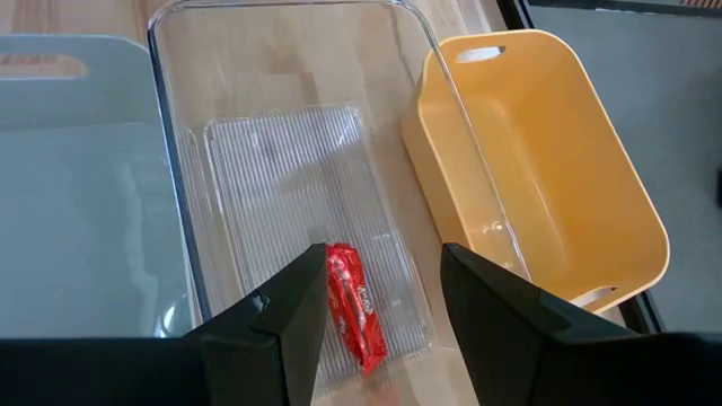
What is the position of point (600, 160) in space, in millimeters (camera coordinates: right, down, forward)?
(190, -32, 285)

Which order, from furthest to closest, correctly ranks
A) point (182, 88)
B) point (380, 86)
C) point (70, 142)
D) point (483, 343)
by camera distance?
1. point (380, 86)
2. point (182, 88)
3. point (70, 142)
4. point (483, 343)

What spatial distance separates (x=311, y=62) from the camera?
308mm

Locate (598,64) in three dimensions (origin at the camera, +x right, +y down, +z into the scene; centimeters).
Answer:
(117.7, -67.3, 178.4)

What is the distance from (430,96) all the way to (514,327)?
0.270 meters

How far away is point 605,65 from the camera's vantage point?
5.890 feet

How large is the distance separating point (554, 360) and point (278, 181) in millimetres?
235

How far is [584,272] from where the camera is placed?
0.297 metres

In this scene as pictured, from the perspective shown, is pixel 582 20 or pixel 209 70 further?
pixel 582 20

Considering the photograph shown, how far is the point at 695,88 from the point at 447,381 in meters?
2.554

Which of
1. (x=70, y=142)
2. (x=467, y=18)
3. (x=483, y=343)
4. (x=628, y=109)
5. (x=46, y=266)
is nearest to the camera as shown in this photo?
(x=483, y=343)

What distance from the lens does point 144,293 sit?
8.81 inches

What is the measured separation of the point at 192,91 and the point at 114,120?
56 mm

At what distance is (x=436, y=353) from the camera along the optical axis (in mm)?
269

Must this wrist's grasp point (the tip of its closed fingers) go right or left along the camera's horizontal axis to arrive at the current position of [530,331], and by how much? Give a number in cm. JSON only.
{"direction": "right", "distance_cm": 1.9}

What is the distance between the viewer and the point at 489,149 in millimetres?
333

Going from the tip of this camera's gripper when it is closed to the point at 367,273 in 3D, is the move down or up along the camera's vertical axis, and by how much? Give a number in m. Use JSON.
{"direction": "down", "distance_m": 0.034}

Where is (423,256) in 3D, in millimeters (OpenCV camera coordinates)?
(51, 43, 287)

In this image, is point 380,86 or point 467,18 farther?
point 467,18

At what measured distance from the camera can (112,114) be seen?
0.235m

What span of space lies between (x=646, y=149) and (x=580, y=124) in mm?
1863

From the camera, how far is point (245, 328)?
60 mm

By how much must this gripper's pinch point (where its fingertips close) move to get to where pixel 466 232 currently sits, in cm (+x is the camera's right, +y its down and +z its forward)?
(6.2, 0.2, 13.8)

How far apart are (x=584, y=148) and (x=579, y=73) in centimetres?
5.9

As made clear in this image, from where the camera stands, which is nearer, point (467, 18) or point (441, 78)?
point (441, 78)

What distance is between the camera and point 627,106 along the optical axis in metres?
1.761

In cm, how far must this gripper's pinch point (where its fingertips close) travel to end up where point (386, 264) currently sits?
17.0
